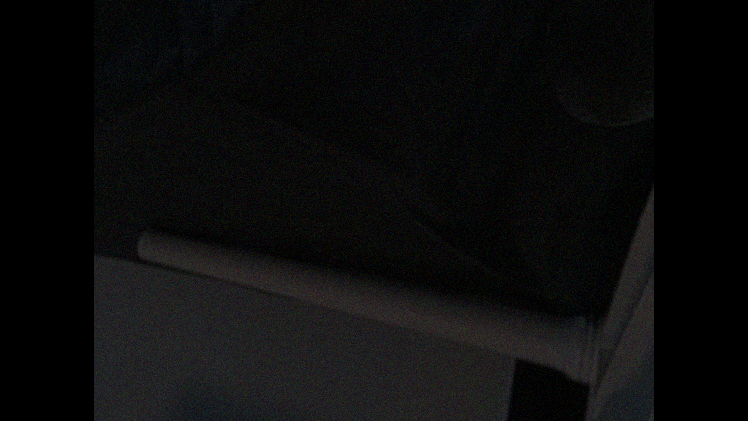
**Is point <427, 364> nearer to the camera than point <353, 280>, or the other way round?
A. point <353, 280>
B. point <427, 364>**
A

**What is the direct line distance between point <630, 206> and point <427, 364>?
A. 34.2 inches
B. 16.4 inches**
B

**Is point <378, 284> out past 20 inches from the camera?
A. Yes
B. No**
A

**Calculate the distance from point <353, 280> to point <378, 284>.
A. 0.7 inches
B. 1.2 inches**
A

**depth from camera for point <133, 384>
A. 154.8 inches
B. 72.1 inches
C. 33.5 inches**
C

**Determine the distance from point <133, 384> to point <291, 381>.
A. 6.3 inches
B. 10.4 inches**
A

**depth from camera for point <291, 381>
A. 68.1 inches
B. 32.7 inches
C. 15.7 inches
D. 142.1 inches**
B

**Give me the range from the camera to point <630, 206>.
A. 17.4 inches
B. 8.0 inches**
A

